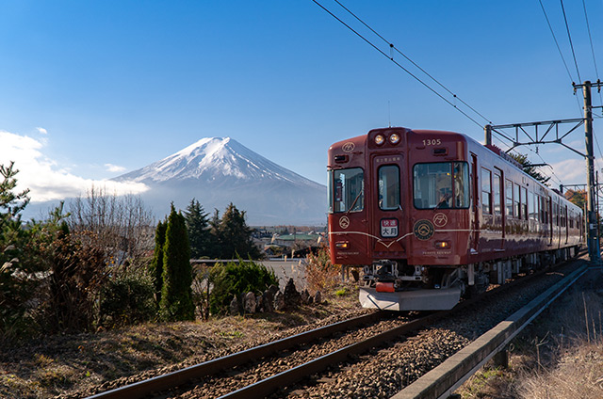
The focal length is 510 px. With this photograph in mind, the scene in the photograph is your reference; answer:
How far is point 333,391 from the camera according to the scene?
5020 mm

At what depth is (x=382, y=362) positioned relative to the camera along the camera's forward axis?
618 cm

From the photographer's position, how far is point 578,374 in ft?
19.2

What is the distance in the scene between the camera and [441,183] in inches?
357

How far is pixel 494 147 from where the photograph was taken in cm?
1212

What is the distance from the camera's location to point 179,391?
5.11 m

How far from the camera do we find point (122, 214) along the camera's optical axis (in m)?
26.0

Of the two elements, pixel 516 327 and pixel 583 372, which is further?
pixel 516 327

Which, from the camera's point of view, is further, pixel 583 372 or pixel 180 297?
pixel 180 297

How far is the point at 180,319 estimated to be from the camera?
923 centimetres

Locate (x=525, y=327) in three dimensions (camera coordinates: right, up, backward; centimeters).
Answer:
(361, -206, -828)

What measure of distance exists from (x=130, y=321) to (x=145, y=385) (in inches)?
175

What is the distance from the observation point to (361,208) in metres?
9.60

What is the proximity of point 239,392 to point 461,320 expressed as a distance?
556cm

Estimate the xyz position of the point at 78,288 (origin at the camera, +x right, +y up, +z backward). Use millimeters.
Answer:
(-3339, -1334, -7691)

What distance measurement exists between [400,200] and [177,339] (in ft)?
14.9

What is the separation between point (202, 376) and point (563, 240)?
19544 millimetres

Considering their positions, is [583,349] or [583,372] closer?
[583,372]

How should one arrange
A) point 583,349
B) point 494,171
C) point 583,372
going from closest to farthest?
point 583,372 < point 583,349 < point 494,171

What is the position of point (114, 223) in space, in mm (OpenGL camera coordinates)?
(-9086, -1167, -24938)

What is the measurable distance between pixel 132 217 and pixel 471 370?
23569 mm

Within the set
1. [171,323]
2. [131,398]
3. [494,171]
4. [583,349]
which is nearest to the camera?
[131,398]

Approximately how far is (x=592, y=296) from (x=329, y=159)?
7.50 meters
